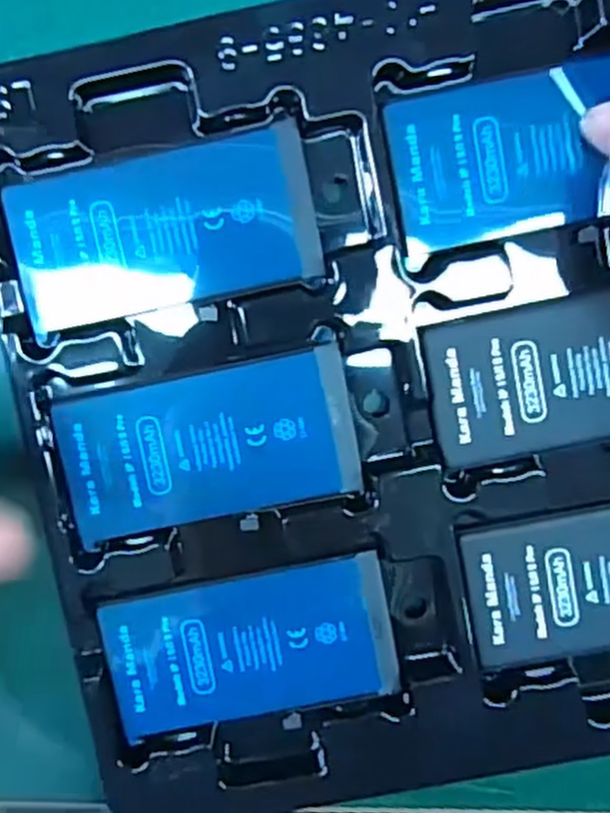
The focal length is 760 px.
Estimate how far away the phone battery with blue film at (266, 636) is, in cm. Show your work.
Endpoints: (109, 673), (389, 617)
Physical size ≈ 8.5 cm
Apparent size = √((389 − 109)² + (673 − 617)²) = 286 px
Depth = focal length × physical size / apparent size = 760 × 8.5 / 286 = 22.6 cm
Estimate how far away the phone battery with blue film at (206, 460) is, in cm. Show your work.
Endpoints: (62, 475), (353, 413)
Physical size ≈ 8.6 cm
Apparent size = √((353 − 62)² + (475 − 413)²) = 298 px
Depth = focal length × physical size / apparent size = 760 × 8.6 / 298 = 21.9 cm
